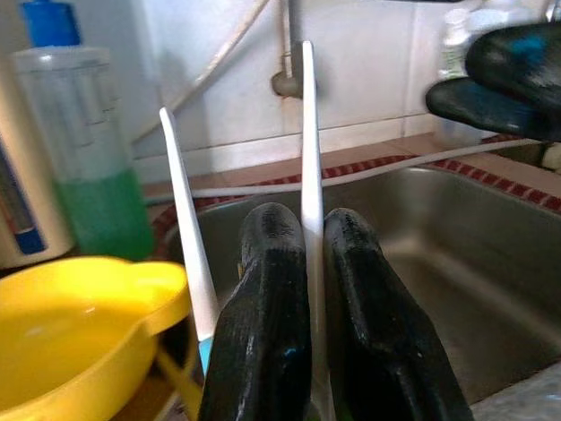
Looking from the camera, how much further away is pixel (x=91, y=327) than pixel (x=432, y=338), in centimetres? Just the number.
16.4
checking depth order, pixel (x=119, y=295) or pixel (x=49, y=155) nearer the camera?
pixel (x=119, y=295)
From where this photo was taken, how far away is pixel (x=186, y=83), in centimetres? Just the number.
45.1
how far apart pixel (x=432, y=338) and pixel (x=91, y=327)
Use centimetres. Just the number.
22.2
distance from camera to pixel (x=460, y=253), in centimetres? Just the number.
51.0
